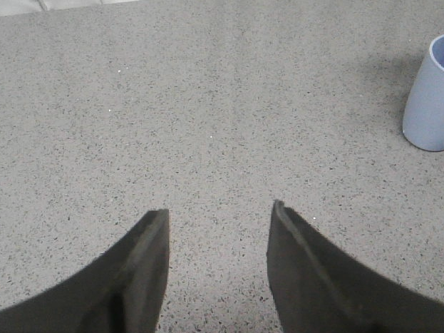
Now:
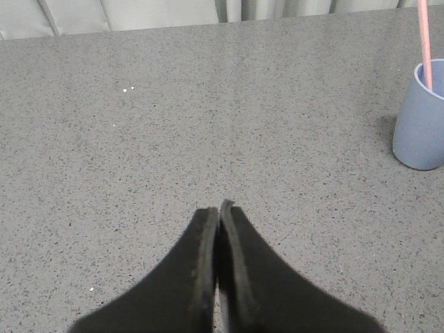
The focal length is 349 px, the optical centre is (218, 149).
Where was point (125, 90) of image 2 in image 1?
[119, 70]
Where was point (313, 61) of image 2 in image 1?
[318, 33]
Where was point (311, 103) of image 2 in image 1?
[316, 79]
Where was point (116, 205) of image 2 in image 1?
[115, 197]
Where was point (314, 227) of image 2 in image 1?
[320, 216]
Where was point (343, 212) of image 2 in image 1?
[351, 198]
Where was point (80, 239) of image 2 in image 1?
[79, 234]
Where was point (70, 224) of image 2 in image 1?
[68, 219]
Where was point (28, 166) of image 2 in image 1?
[22, 157]
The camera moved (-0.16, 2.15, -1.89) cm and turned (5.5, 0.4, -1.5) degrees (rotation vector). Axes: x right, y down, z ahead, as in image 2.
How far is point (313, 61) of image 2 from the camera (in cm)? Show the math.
In image 1: (318, 33)
Lens distortion: small
With the camera's turn undone = (318, 33) rotated by (-5.5, -0.4, 1.5) degrees = (315, 72)
Disparity in y = 72 − 61 = 11 px
Pixels from centre = 72 − 149 = -77 px
Depth = (focal length × move down − pixels from centre × move ahead) ÷ disparity = (349 × 2.15 − (-77) × (-1.89)) ÷ 11 = (750.35 − 145.53) ÷ 11 = 604.82 ÷ 11 = 55.0 cm
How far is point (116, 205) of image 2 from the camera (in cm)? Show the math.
In image 1: (115, 197)
Lens distortion: small
With the camera's turn undone = (115, 197) rotated by (-5.5, -0.4, 1.5) degrees = (109, 229)
Disparity in y = 229 − 205 = 24 px
Pixels from centre = 229 − 149 = 80 px
Depth = (focal length × move down − pixels from centre × move ahead) ÷ disparity = (349 × 2.15 − 80 × (-1.89)) ÷ 24 = (750.35 − (-151.2)) ÷ 24 = 901.55 ÷ 24 = 37.6 cm
